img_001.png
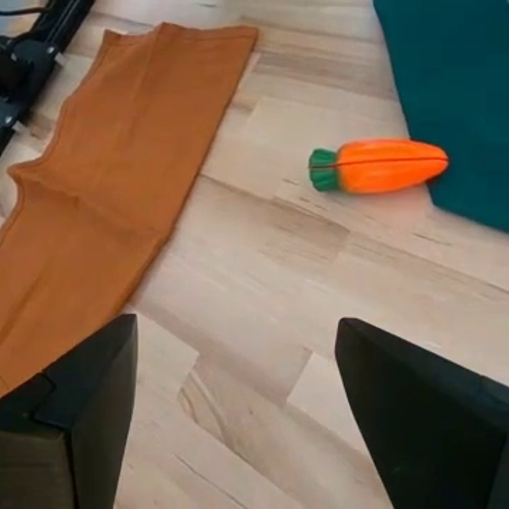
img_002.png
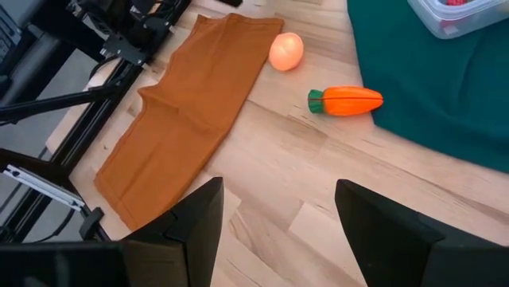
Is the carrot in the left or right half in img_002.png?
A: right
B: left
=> A
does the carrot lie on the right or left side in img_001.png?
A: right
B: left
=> A
